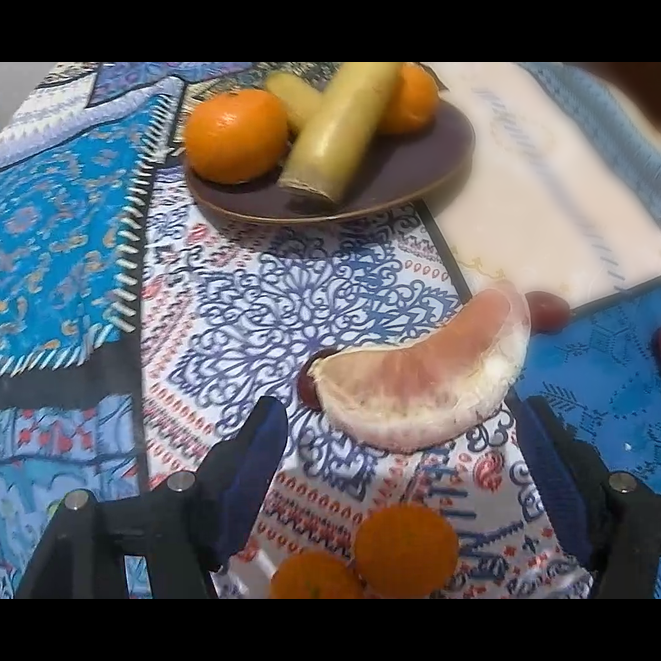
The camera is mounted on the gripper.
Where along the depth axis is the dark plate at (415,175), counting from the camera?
~21.7 cm
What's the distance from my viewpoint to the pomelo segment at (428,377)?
~15.3 cm
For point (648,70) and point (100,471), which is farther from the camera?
Point (648,70)
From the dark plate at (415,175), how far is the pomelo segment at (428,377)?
~12.9 cm
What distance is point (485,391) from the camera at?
~14.5 cm
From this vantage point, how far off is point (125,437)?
~16.8 cm
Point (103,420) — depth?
~17.3 cm
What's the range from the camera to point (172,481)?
~7.8 cm
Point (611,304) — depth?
~18.3 cm
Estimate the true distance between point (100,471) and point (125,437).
~2.4 cm
